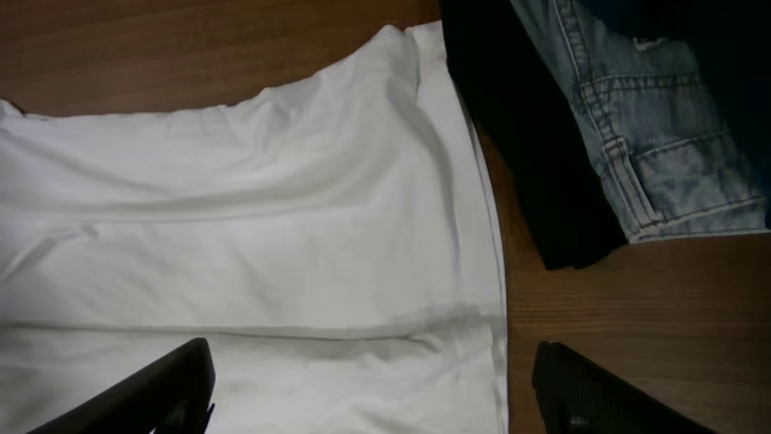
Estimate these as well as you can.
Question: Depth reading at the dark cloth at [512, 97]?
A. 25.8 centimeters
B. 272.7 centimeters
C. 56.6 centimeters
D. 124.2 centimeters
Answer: A. 25.8 centimeters

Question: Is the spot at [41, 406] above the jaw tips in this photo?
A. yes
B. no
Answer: B. no

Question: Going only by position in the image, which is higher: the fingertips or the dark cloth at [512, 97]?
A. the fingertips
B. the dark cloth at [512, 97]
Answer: B. the dark cloth at [512, 97]

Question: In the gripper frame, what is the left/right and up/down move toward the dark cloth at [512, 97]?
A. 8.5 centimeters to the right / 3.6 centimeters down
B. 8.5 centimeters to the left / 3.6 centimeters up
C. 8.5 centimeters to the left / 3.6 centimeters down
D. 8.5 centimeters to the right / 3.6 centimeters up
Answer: D. 8.5 centimeters to the right / 3.6 centimeters up

